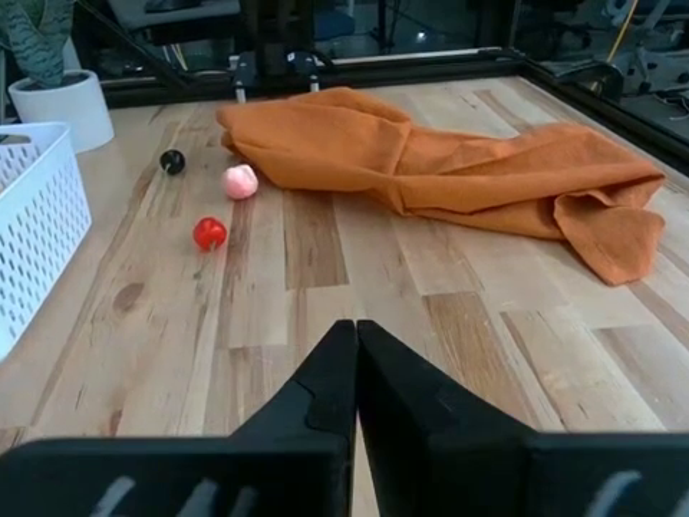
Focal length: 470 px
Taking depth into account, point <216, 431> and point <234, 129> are 0.34 m apart.
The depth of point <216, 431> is 0.23 m.
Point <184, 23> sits 1.05 m from the camera.
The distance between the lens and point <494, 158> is 0.41 m.
